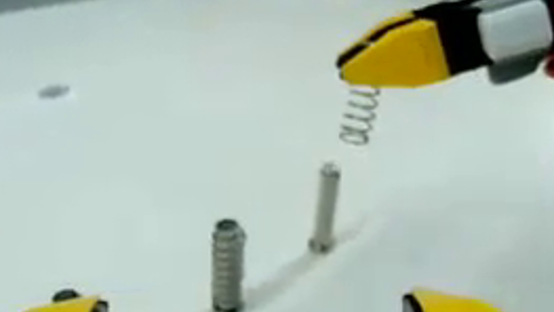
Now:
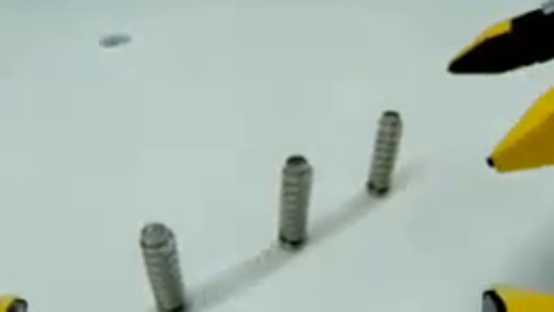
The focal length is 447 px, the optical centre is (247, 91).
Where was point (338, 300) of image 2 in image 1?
out of view
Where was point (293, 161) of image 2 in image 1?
[224, 225]
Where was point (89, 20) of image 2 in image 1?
[33, 69]
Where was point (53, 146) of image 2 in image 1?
out of view
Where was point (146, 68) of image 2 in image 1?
[85, 121]
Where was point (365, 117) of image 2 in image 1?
[309, 174]
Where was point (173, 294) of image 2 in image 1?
out of view
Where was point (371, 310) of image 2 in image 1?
out of view
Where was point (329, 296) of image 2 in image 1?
out of view
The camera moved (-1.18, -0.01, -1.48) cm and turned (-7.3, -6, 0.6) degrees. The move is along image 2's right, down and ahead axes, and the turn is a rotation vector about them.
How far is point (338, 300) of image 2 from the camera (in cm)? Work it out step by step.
Match in image 1: out of view, so can't triangulate
Depth ≈ 20.9 cm
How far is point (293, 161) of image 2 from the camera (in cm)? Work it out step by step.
Match in image 1: (224, 225)
Lens distortion: small
Without the rotation = (224, 225) rotated by (7.3, 6, -0.6) degrees = (272, 165)
Shift in x = 272 - 293 = -21 px
Pixels from centre = 272 - 247 = 25 px
Depth = (focal length * move right - pixels from centre * move ahead) / shift = (447 * (-1.18) - 25 * (-1.48)) / (-21) = (-527.46 - (-37)) / (-21) = -490.46 / (-21) = 23.4 cm
